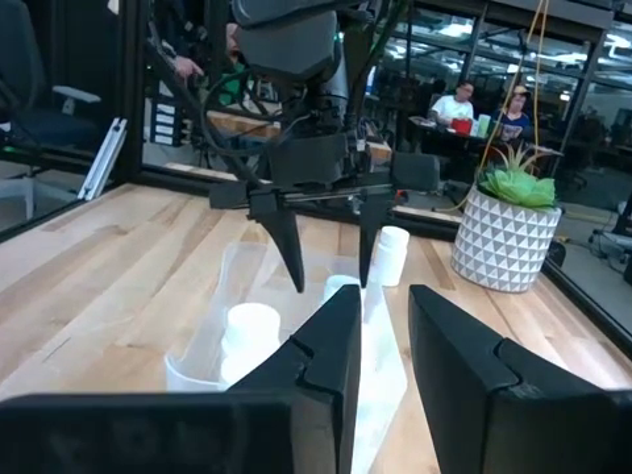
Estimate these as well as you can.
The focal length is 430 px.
Measured from the camera, the farther of the spot at 461,303 and the spot at 532,111 is the spot at 532,111.
Of the spot at 132,327 and the spot at 61,52, the one nearer the lens is the spot at 132,327.
From the lens, the spot at 225,235 is about 63 centimeters away.
The distance from the camera to the spot at 260,257 is 55 centimeters.
From the lens, the spot at 479,75 is about 367 centimeters away.
